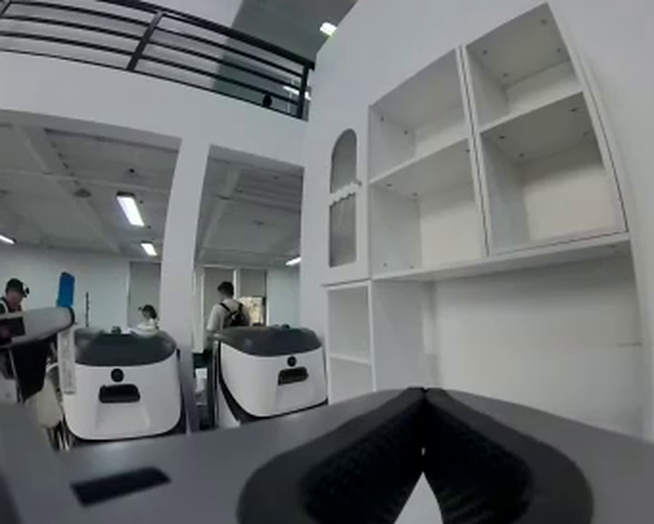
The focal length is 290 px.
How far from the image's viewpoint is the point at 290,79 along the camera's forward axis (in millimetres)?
2736

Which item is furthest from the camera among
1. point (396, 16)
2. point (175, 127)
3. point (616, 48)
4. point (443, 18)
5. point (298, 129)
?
point (298, 129)

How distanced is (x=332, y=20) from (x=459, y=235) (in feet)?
16.062

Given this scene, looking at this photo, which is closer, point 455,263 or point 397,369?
point 455,263

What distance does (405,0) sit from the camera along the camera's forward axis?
1.350 meters

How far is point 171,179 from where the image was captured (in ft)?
10.337

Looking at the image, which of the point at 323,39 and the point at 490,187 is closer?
the point at 490,187

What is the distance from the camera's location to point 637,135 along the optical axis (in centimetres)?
39.4

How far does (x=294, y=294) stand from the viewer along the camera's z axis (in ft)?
23.812

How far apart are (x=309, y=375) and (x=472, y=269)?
1134mm

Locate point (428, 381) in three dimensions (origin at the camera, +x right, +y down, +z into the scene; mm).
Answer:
(363, 461, 1009)

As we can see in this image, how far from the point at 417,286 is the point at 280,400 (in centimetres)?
90.2

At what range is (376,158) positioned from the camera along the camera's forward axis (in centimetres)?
95.6

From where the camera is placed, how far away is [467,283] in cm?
88.5

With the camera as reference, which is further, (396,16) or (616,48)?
(396,16)

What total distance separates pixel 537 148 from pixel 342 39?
2.224 meters

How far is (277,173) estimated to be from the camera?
2676 mm

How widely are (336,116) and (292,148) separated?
59.6 cm

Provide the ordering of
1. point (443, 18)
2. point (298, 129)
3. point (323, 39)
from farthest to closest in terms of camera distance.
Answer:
1. point (323, 39)
2. point (298, 129)
3. point (443, 18)

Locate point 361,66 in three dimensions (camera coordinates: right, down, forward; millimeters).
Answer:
(156, -1295, 1706)

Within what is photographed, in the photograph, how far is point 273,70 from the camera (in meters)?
2.747

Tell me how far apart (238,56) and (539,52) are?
9.324 feet

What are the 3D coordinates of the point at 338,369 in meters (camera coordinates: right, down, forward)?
(0.030, 0.397, 1.063)
